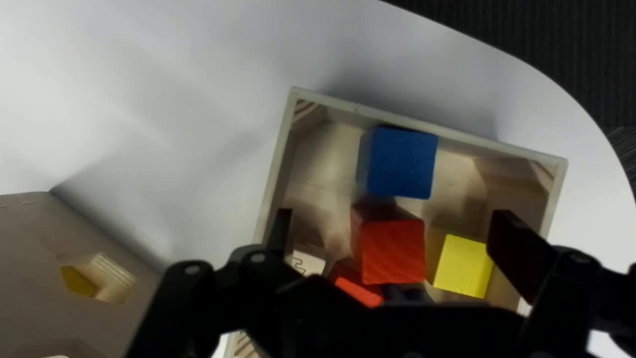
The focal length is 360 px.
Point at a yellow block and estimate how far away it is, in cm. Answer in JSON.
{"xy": [464, 267], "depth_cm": 20.2}
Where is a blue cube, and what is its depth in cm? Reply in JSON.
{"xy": [396, 157], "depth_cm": 17.1}
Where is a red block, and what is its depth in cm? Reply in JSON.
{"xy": [387, 229], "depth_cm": 16.9}
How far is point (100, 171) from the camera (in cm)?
22.9
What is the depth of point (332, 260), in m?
0.23
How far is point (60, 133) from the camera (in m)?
0.23
